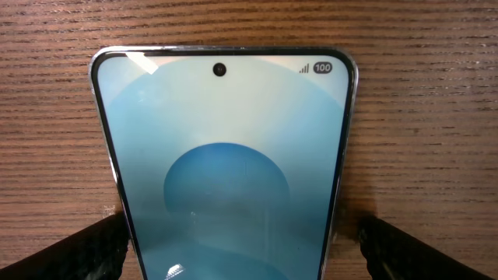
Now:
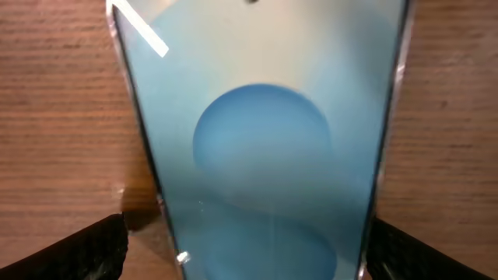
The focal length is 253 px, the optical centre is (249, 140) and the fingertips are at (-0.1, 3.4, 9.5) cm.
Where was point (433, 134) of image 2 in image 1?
[408, 158]
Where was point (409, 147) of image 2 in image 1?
[386, 170]
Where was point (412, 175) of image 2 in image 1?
[391, 195]
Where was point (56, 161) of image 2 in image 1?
[48, 186]
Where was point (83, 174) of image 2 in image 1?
[75, 198]
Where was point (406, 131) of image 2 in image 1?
[382, 156]
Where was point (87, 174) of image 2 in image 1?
[78, 198]
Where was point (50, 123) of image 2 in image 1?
[42, 151]
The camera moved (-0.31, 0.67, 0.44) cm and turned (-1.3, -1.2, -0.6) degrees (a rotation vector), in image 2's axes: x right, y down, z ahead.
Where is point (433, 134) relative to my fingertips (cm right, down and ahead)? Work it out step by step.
In image 1: (408, 158)
Lens distortion: small
Corrected for the turn = (408, 158) rotated by (1.3, 1.2, 0.6) degrees = (415, 154)
Disparity in y = 154 - 134 = 20 px
Pixels from centre = 154 - 140 = 14 px
Depth = (focal length · move down - pixels from centre · move ahead) / disparity = (253 · 0.67 - 14 · 0.44) / 20 = (169.51 - 6.16) / 20 = 163.35 / 20 = 8.2 cm
Right of the camera = (x - centre x) · depth / focal length = (433 - 249) · 8.2 / 253 = 6.0 cm
Down from the camera = (y - centre y) · depth / focal length = (134 - 140) · 8.2 / 253 = -0.2 cm
From the fingertips = (right, down, depth) - fingertips = (6.0, -0.2, 8.2) - (-0.1, 3.4, 9.5) = (6.1, -3.6, -1.3) cm
If I closed now, would that point be between the fingertips? no
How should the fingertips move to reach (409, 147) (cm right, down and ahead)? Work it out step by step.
In image 1: (386, 170)
Lens distortion: small
Corrected for the turn = (386, 170) rotated by (1.3, 1.2, 0.6) degrees = (392, 166)
Disparity in y = 166 - 147 = 19 px
Pixels from centre = 166 - 140 = 26 px
Depth = (focal length · move down - pixels from centre · move ahead) / disparity = (253 · 0.67 - 26 · 0.44) / 19 = (169.51 - 11.44) / 19 = 158.07 / 19 = 8.3 cm
Right of the camera = (x - centre x) · depth / focal length = (409 - 249) · 8.3 / 253 = 5.2 cm
Down from the camera = (y - centre y) · depth / focal length = (147 - 140) · 8.3 / 253 = 0.2 cm
From the fingertips = (right, down, depth) - fingertips = (5.2, 0.2, 8.3) - (-0.1, 3.4, 9.5) = (5.3, -3.2, -1.2) cm
If I closed now, would that point be between the fingertips? no
